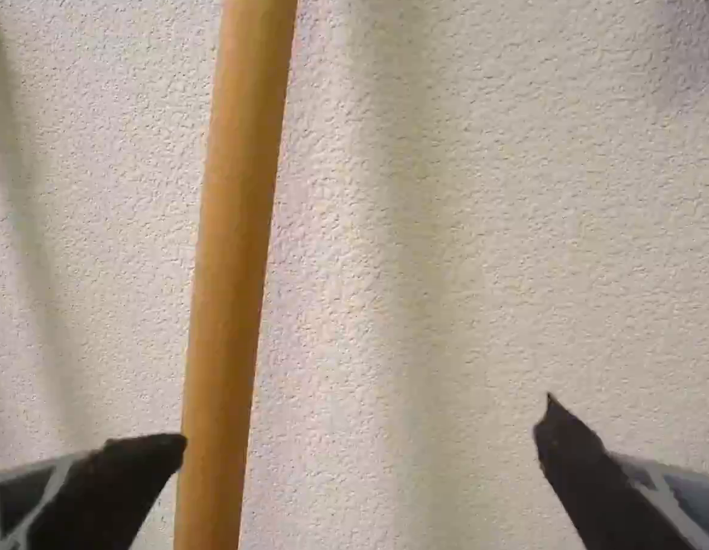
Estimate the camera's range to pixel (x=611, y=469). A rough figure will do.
88 millimeters
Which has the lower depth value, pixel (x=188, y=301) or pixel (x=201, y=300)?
pixel (x=201, y=300)
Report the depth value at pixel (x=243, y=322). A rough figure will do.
249 millimeters
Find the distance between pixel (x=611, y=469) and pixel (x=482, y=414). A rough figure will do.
244 millimeters
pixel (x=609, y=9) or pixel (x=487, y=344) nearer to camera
pixel (x=609, y=9)
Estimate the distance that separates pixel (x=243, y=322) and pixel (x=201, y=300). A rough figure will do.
20 millimeters
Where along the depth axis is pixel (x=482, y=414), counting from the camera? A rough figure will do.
326 millimeters
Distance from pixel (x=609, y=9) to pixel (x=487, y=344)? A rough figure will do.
172 millimeters
